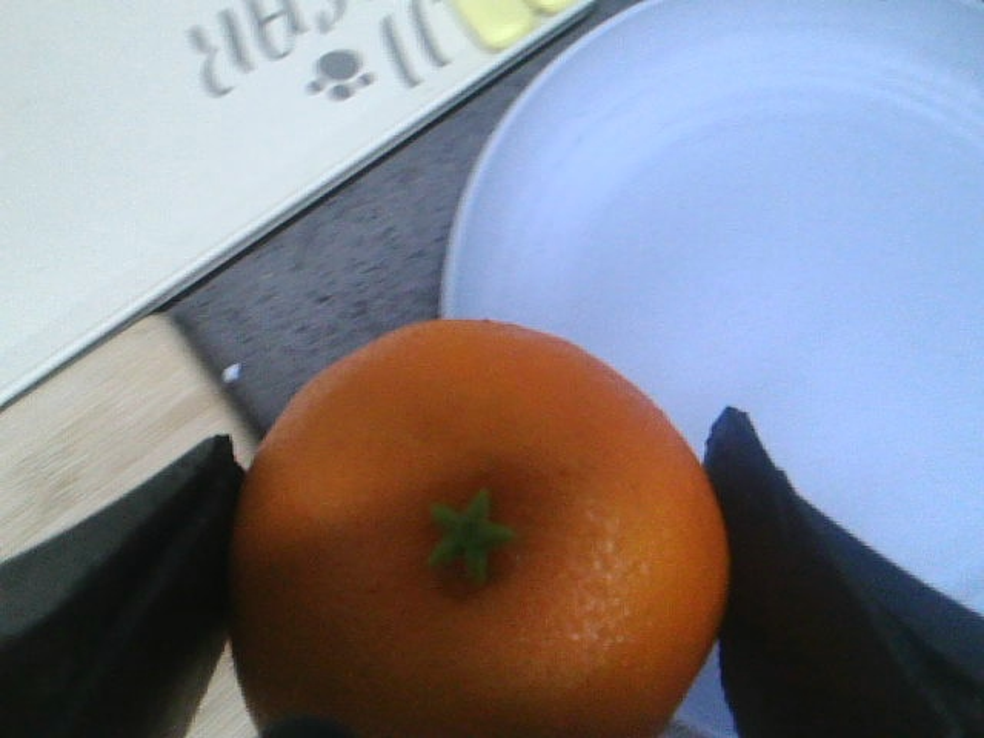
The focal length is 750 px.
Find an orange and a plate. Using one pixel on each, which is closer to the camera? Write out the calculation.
Orange: at (572, 626), depth ≈ 8.4 cm
Plate: at (729, 199), depth ≈ 23.6 cm
Depths: 8.4 < 23.6
Answer: orange
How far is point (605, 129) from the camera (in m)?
0.242
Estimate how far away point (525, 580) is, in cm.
8.5
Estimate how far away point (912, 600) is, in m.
0.075
